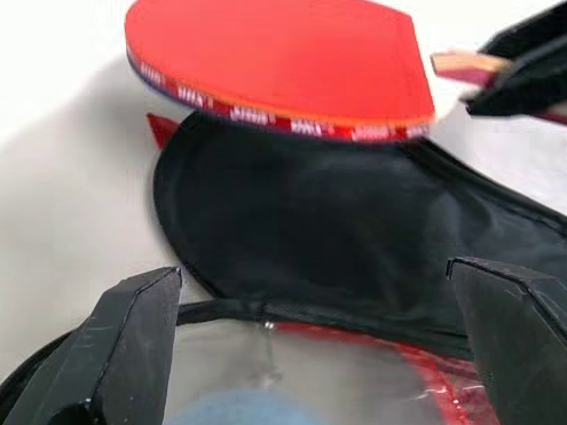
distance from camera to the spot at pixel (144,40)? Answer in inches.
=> 8 inches
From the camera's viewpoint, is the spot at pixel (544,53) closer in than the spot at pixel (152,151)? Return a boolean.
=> true
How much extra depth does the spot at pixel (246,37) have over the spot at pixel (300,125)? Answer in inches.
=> 2 inches
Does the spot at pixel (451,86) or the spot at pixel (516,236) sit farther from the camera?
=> the spot at pixel (516,236)
